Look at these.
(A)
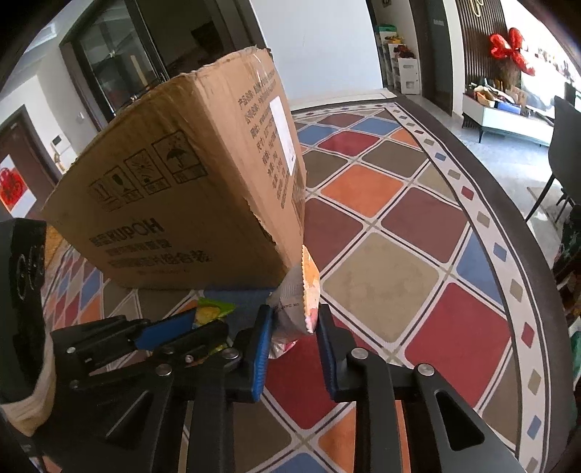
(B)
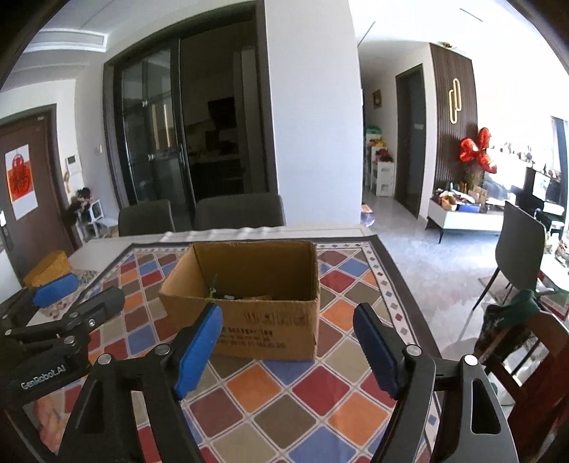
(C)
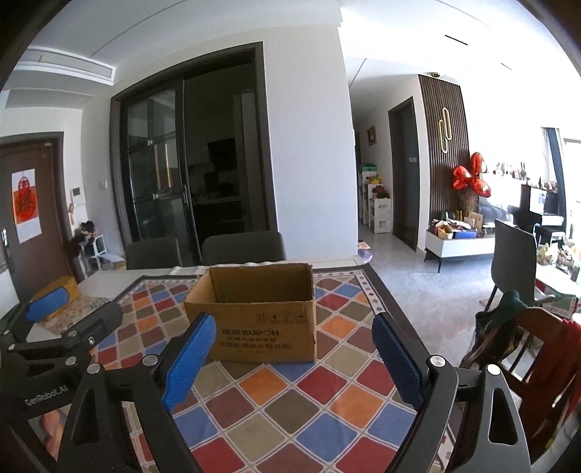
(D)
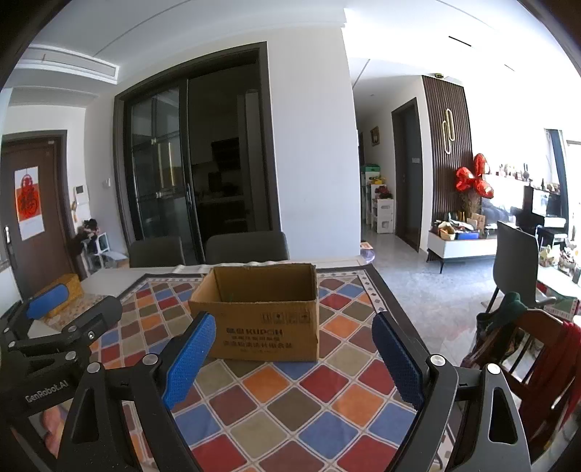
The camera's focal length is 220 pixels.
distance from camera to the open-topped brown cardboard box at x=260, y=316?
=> 14.0 inches
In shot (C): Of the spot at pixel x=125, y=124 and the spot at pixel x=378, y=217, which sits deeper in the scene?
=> the spot at pixel x=378, y=217
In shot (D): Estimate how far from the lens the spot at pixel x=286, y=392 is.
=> 13.0 inches
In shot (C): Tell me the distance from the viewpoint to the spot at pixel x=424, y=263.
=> 94.0 inches
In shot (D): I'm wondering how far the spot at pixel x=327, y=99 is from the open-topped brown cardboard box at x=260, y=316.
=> 60.7 inches
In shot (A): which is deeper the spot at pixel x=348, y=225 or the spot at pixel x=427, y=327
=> the spot at pixel x=348, y=225
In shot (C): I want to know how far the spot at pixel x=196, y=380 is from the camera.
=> 13.7 inches
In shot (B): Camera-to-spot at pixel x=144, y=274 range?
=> 22.7 inches
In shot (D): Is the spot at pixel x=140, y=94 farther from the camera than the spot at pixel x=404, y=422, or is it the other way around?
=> the spot at pixel x=140, y=94
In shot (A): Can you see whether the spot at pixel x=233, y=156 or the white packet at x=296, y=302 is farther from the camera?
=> the white packet at x=296, y=302
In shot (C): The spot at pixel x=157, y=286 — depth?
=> 29.4 inches
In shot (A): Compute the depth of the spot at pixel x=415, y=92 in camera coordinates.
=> 90.2 inches
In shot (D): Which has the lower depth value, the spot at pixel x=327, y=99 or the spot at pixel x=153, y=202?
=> the spot at pixel x=327, y=99
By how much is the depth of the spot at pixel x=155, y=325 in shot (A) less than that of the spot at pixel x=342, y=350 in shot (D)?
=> 11.6 inches
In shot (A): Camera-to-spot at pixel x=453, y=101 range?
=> 62.1 inches
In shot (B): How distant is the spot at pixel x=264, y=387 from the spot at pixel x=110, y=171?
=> 86.1 inches
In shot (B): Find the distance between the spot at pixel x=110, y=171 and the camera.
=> 57.3 inches
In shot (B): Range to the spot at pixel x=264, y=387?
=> 11.4 inches
